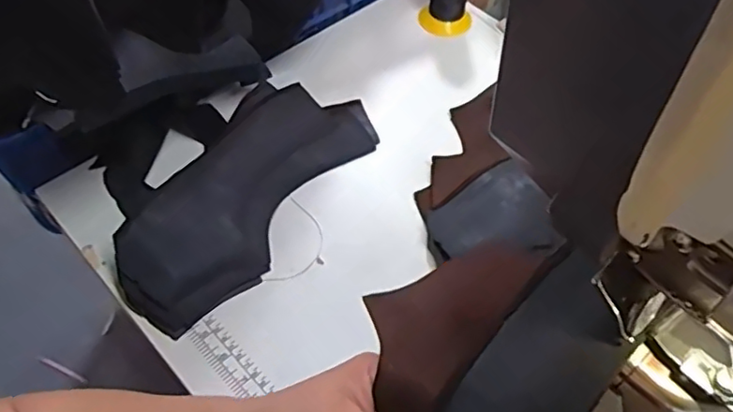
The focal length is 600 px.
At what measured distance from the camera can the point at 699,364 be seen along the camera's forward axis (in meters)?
0.279

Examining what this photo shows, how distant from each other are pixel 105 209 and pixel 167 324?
0.479 ft

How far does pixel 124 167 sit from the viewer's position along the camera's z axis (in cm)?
58.0

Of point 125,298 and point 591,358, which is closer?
point 591,358

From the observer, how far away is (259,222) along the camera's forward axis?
0.543 meters

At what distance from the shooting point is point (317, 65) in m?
0.675

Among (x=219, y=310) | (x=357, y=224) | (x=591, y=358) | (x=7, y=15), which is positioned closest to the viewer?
(x=591, y=358)

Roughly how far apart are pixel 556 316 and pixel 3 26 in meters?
0.632

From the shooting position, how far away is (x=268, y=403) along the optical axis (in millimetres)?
345

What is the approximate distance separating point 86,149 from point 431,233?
1.121 ft

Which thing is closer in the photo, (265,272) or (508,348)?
(508,348)

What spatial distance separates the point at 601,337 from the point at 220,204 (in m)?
0.346

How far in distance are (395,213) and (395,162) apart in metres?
0.062

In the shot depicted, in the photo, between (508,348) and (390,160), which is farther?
(390,160)

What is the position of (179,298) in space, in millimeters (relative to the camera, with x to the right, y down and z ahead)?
(-152, 75, 492)

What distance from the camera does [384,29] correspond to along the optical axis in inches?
27.96

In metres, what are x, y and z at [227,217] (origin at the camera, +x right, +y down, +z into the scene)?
(-0.123, 0.010, 0.533)

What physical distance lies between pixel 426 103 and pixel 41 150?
380mm

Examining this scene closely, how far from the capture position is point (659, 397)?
0.952 ft

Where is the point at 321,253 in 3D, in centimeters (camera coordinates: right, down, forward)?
(-4.0, 4.2, 53.7)

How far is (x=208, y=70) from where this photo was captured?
0.573 metres

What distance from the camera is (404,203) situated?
1.857ft

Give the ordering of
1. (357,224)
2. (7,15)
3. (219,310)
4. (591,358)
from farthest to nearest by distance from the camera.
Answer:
(7,15)
(357,224)
(219,310)
(591,358)
